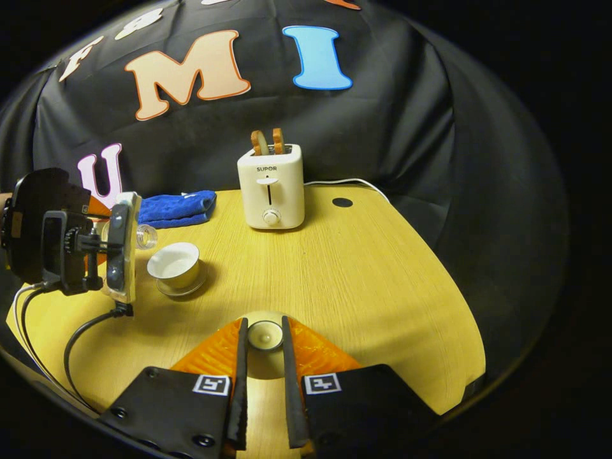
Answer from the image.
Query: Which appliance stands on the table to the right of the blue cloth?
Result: A white toaster.
Query: Need the closer of the surface at (146, 171) and the small teacup lid @ (264, 335) to the camera.
Result: The small teacup lid @ (264, 335).
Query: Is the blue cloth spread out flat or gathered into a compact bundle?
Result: The blue cloth is gathered into a compact bundle.
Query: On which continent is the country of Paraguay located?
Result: Paraguay is located in South America.
Query: Measured from the camera, is the cream toaster @ (272, 192) farther than the blue cloth @ (176, 209)? Reply YES or NO.
Result: NO.
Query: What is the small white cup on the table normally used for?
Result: It is normally used for holding a drink, such as tea.
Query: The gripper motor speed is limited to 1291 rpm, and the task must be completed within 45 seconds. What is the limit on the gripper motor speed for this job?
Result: The gripper motor speed is limited to 1291 rpm.
